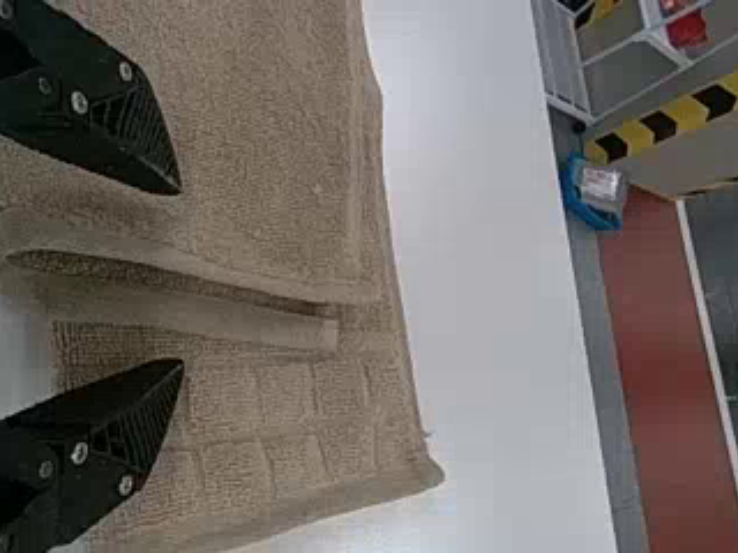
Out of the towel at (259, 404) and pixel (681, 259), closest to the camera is the towel at (259, 404).
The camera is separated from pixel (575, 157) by 193.2 centimetres.
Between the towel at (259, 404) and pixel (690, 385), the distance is 253.3 centimetres.
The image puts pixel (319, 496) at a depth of 21.4 centimetres.
